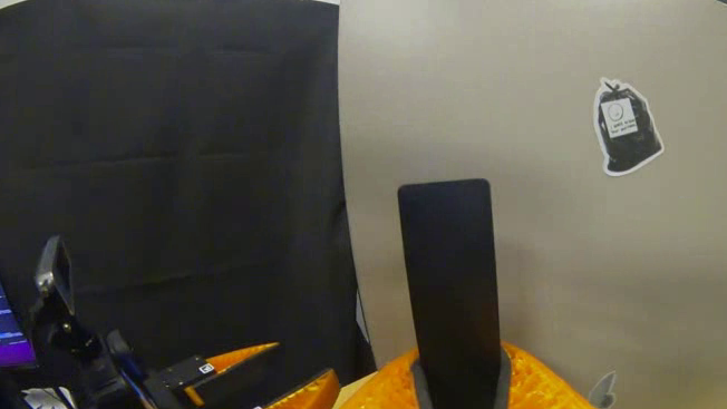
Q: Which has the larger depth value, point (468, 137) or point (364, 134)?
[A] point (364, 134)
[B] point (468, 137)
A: [A] point (364, 134)
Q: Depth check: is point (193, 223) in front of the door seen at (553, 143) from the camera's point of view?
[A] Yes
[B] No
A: [B] No
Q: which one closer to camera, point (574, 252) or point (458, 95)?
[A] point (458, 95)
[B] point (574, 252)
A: [B] point (574, 252)
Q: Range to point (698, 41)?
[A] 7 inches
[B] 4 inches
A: [B] 4 inches
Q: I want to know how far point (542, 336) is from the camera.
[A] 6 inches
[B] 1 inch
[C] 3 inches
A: [A] 6 inches
